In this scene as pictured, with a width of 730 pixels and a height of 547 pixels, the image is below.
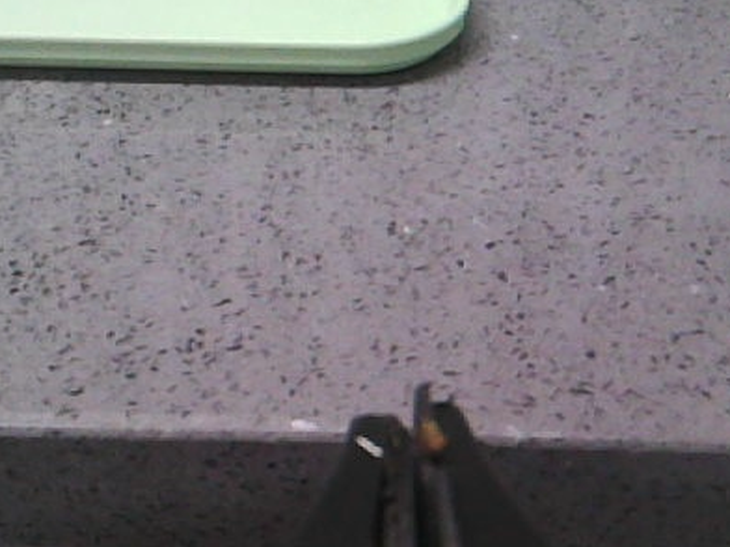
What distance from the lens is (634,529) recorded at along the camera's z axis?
0.588 feet

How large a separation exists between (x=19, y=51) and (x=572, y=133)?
16.0cm

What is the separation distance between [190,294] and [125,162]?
0.057 meters

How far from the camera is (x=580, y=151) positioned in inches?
9.46

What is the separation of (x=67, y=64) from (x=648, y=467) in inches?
7.75

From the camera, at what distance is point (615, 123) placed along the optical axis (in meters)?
0.250

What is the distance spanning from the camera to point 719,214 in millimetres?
218

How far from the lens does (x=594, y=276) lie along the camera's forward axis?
0.203 metres

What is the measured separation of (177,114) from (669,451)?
0.160m

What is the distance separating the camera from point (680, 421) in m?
0.172

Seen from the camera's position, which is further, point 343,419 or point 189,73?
point 189,73

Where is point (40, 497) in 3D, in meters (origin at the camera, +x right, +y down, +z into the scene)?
(-0.062, 0.043, 0.181)

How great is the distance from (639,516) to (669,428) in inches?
0.76

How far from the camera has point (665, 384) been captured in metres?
0.179

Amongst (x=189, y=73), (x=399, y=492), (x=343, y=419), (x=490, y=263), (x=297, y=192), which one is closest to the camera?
(x=399, y=492)

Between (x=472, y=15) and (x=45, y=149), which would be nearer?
(x=45, y=149)

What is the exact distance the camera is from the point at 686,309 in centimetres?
19.4

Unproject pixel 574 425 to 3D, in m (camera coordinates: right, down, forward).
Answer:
(0.039, 0.028, 0.171)

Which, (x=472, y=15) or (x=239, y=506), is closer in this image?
(x=239, y=506)

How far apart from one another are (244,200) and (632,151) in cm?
10.2

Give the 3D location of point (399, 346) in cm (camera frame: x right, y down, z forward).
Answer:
(0.7, 1.5, 18.7)

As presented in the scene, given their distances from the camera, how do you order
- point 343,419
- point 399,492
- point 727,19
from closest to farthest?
point 399,492 → point 343,419 → point 727,19

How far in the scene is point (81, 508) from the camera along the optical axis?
18.2cm
